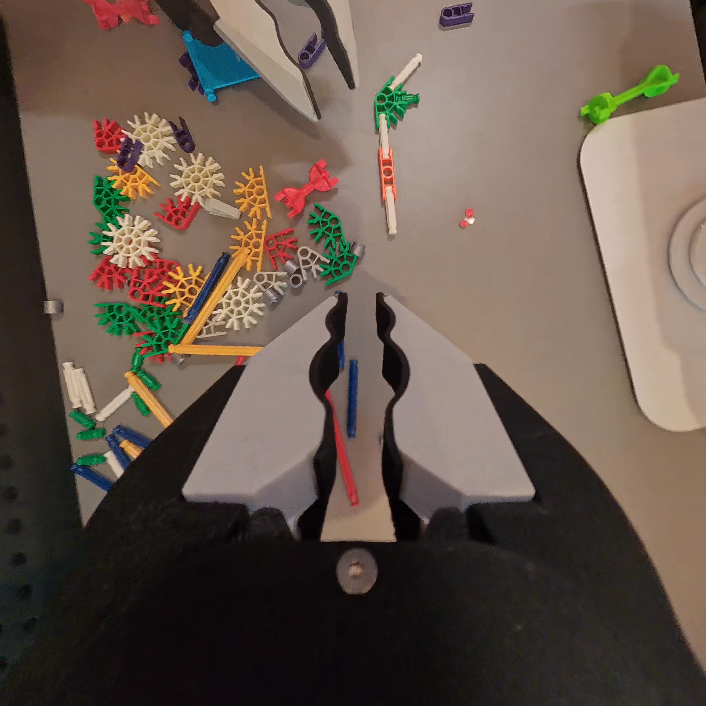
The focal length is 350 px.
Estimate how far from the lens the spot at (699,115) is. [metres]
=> 0.231
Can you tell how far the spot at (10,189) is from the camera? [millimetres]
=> 243
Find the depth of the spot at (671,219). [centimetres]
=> 23.6
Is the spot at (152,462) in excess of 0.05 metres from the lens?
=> Yes.
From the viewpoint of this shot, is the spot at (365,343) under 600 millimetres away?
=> Yes.
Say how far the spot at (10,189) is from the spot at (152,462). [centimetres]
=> 30.0
